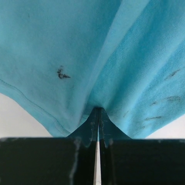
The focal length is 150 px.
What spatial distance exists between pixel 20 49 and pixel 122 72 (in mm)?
83

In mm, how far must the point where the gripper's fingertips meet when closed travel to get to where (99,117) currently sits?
31

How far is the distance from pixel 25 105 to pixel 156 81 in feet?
0.422

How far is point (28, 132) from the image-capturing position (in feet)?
0.688

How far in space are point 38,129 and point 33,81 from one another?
0.279 feet

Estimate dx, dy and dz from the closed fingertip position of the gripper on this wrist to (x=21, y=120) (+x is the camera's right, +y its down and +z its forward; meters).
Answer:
(-0.096, 0.017, 0.046)

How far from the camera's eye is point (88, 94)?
13.0 centimetres

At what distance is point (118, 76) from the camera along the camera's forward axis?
0.114 m

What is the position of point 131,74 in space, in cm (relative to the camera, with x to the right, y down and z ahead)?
(2.8, -1.3, 10.8)

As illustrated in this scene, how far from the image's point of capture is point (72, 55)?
11.4cm

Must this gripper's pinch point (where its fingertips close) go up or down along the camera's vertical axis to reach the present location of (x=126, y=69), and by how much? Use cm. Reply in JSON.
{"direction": "up", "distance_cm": 3.5}

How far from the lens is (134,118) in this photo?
0.136 m

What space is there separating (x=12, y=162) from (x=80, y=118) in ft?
0.376

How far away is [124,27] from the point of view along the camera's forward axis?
9.0cm

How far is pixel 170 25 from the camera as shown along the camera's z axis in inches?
3.18

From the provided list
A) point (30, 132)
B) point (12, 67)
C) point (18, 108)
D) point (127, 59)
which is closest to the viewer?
point (127, 59)

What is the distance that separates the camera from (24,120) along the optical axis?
0.194 meters

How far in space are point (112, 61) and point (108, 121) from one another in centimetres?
4.3

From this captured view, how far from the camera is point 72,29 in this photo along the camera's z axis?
102 mm

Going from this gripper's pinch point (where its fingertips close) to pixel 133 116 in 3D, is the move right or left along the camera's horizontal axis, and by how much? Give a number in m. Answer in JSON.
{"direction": "right", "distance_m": 0.031}

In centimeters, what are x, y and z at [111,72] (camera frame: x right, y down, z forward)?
(1.4, -1.5, 11.4)

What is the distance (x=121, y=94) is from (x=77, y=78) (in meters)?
0.039

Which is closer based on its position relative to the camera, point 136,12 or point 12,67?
point 136,12

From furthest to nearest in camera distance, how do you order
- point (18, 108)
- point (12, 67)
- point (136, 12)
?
point (18, 108) > point (12, 67) > point (136, 12)

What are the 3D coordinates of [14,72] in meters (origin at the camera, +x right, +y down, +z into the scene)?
(-0.071, -0.018, 0.139)

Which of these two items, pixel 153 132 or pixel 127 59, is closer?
pixel 127 59
